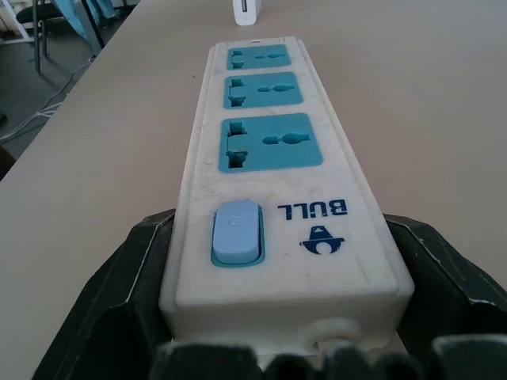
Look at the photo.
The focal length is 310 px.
the small blue switch located at (236, 233) distance from the power strip located at (286, 263): 1.3 cm
grip width for the small blue switch located at (236, 233): 1.1 cm
